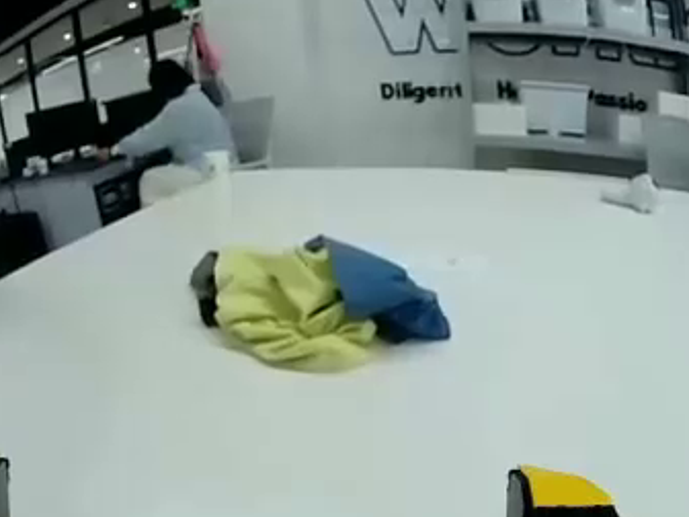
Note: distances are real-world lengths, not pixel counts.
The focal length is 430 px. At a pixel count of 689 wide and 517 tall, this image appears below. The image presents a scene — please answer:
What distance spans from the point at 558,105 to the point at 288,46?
1618 mm

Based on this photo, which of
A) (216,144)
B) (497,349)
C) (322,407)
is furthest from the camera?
(216,144)

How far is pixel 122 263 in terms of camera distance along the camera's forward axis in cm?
61.9

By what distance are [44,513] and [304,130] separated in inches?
104.50

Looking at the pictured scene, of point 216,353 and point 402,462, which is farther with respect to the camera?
point 216,353

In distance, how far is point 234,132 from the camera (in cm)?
239.9

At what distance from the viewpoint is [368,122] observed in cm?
271.6

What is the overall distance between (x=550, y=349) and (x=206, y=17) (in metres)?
2.926

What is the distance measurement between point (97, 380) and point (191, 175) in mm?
1908

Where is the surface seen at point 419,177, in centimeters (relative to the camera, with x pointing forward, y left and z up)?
(101.7, -18.2, 19.0)

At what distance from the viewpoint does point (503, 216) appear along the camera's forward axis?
720 millimetres

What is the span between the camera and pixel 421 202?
824 millimetres

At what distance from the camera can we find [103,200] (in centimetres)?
208.3

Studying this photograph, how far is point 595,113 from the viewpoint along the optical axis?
216.4 centimetres

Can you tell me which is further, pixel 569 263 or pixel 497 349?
pixel 569 263

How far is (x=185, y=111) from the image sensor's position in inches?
82.10

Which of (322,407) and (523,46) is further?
(523,46)

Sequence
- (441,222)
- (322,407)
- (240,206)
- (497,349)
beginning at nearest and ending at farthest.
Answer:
(322,407)
(497,349)
(441,222)
(240,206)

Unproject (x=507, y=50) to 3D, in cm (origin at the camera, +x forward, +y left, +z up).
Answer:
(228.6, -103.8, 122.7)

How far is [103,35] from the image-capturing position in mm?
3518

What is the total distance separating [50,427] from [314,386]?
22.5cm

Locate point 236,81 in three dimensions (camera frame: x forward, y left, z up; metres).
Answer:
(2.621, 0.661, 1.171)

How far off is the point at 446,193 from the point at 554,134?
1.562 meters
